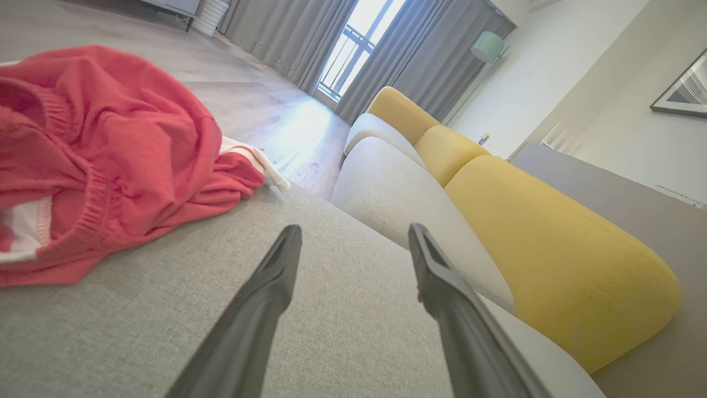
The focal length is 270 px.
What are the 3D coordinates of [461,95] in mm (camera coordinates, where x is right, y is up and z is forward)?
(1398, 1498, 3469)

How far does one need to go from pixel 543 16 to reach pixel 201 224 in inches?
146.21

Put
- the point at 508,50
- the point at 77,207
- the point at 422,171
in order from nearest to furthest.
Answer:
1. the point at 77,207
2. the point at 422,171
3. the point at 508,50

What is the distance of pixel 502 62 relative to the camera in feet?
9.479

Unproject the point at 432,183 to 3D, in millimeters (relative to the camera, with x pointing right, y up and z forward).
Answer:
(407, 142, 1387)

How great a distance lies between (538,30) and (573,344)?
304.8cm

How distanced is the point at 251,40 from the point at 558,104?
3.344 meters

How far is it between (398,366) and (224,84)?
2108 mm

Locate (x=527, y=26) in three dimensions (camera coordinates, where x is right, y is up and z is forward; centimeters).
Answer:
(190.7, 201.8, 285.5)

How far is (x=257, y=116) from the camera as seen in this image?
5.689 feet

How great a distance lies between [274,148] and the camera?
1499 mm

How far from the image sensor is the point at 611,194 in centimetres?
109.0

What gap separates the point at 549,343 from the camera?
56.1 cm

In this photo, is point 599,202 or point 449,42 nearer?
point 599,202

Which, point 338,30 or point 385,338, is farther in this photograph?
point 338,30

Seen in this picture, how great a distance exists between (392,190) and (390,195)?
0.056 meters

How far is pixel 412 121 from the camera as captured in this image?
2.752 m

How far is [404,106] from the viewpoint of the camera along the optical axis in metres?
2.722

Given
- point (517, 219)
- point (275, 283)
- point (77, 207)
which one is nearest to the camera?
point (275, 283)

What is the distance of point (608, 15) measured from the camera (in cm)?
169.6

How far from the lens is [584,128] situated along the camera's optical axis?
1726 mm

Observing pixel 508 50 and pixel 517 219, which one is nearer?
pixel 517 219

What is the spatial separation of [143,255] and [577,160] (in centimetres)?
175.1
